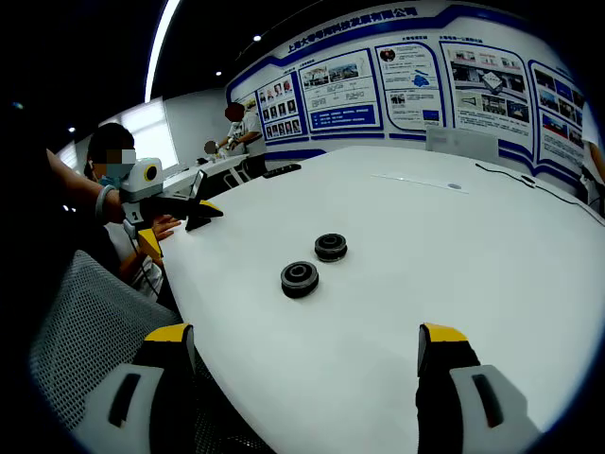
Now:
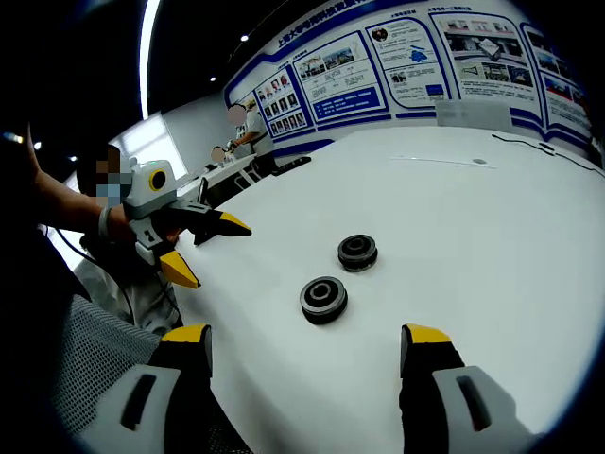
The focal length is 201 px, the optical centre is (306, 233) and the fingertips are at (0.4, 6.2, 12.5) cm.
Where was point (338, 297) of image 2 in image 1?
[311, 276]
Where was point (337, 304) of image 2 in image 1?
[310, 281]
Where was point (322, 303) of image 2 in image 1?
[298, 279]
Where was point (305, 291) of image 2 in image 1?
[286, 270]
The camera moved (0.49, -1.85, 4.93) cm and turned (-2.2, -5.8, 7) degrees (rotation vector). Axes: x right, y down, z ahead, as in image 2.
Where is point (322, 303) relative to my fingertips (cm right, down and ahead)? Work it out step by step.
In image 1: (298, 279)
Lens distortion: small
Without the rotation = (298, 279) rotated by (2.2, 5.8, -7) degrees = (323, 270)
Parallax in y = 270 − 303 = -33 px
Pixels from centre = 270 − 233 = 37 px
Depth = (focal length × move down − pixels from centre × move ahead) ÷ parallax = (201 × (-1.85) − 37 × 4.93) ÷ (-33) = (-371.85 − 182.41) ÷ (-33) = -554.26 ÷ (-33) = 16.8 cm
Right of the camera ≈ 1.4 cm
Down from the camera ≈ 6.1 cm
From the fingertips = (right, down, depth) − fingertips = (1.4, 6.1, 16.8) − (0.4, 6.2, 12.5) = (1.0, -0.1, 4.3) cm
Between the fingers? no
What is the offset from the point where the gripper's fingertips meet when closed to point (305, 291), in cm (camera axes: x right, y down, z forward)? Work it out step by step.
In image 1: (286, 270)
Lens distortion: small
Without the rotation = (286, 270) rotated by (2.2, 5.8, -7) degrees = (311, 263)
Parallax in y = 263 − 291 = -28 px
Pixels from centre = 263 − 233 = 30 px
Depth = (focal length × move down − pixels from centre × move ahead) ÷ parallax = (201 × (-1.85) − 30 × 4.93) ÷ (-28) = (-371.85 − 147.9) ÷ (-28) = -519.75 ÷ (-28) = 18.6 cm
Right of the camera ≈ 0.0 cm
Down from the camera ≈ 5.5 cm
From the fingertips = (right, down, depth) − fingertips = (0.0, 5.5, 18.6) − (0.4, 6.2, 12.5) = (-0.4, -0.7, 6.1) cm
Between the fingers? no
